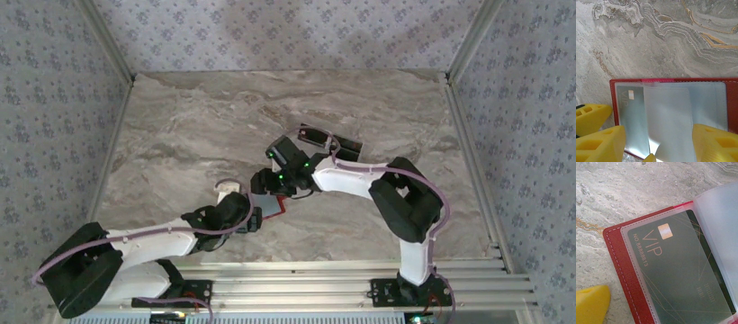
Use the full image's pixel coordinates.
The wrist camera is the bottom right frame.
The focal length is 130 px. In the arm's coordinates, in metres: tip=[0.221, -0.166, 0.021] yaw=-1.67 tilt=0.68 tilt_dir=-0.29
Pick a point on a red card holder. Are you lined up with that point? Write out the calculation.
Red card holder: at (621, 260)
Where the gripper would land if lowered straight down: (674, 292)
Gap right in the image ~ -0.039 m
Gap up in the image ~ 0.023 m
Image right, in the arm's axes = (cos(yaw), sin(yaw)) = (cos(-1.67), sin(-1.67)) = (-0.099, -0.995)
Image up, in the arm's axes = (-sin(yaw), cos(yaw)) = (0.995, -0.099)
Move = gap right * image right + gap up * image up = -0.039 * (-0.099, -0.995) + 0.023 * (0.995, -0.099) = (0.027, 0.037) m
New position = tip + move = (0.221, -0.166) + (0.027, 0.037) = (0.248, -0.129) m
Distance to move = sqrt(0.027**2 + 0.037**2) = 0.046 m
Lined up (within 0.02 m)? 0.046 >= 0.02, so no
